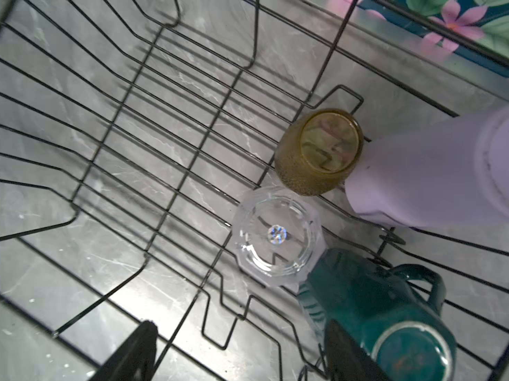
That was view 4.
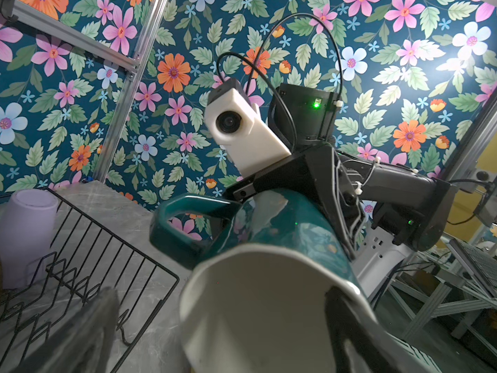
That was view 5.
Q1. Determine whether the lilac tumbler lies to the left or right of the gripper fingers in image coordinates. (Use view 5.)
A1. left

